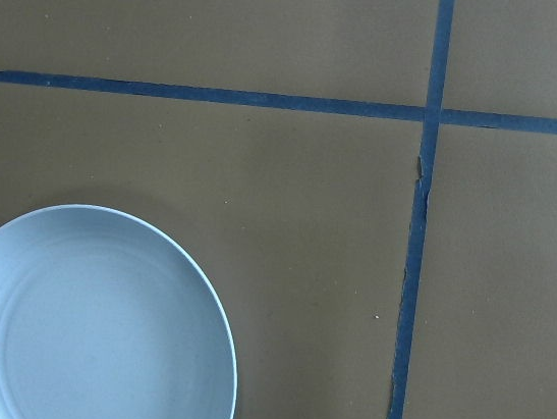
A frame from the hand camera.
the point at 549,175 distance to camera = 308 millimetres
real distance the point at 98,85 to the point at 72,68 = 25 millimetres
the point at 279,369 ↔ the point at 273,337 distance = 22 millimetres
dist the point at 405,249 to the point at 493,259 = 57 millimetres
